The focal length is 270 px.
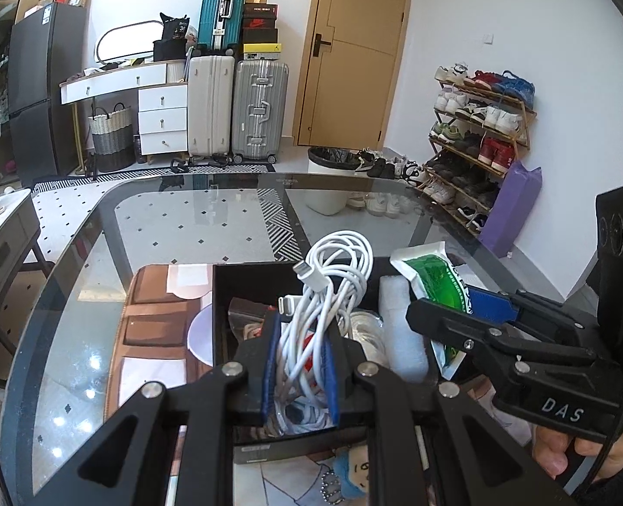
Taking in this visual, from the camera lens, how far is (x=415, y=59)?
1.788 m

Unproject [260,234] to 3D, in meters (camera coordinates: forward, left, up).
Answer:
(0.352, 0.069, 0.025)

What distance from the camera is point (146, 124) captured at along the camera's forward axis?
137.0 cm

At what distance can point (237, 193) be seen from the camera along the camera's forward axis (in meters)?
0.438

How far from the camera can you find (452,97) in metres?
1.284

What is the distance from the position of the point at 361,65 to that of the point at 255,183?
2179 mm

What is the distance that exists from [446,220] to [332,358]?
50.0 cm

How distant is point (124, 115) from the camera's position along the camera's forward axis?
1323mm

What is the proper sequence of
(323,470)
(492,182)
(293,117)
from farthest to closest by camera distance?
(293,117) → (492,182) → (323,470)

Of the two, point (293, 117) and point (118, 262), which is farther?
point (293, 117)

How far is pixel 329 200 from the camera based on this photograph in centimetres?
47.4

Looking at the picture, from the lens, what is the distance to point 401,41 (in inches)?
71.06

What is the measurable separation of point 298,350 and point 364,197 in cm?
45.6

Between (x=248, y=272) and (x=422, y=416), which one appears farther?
(x=248, y=272)

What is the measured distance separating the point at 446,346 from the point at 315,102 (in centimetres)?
237.3

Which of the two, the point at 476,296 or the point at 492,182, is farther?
the point at 492,182

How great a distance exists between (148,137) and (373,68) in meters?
1.973

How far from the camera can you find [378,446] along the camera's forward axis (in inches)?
2.00

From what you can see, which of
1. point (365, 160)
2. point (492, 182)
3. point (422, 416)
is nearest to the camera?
point (422, 416)

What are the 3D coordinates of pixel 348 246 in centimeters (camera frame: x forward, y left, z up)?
(16.2, -2.2, 0.4)

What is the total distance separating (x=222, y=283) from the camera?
0.180 meters

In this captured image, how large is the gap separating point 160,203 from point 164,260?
6.10 inches

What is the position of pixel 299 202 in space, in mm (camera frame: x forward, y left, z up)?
(446, 21, 86)
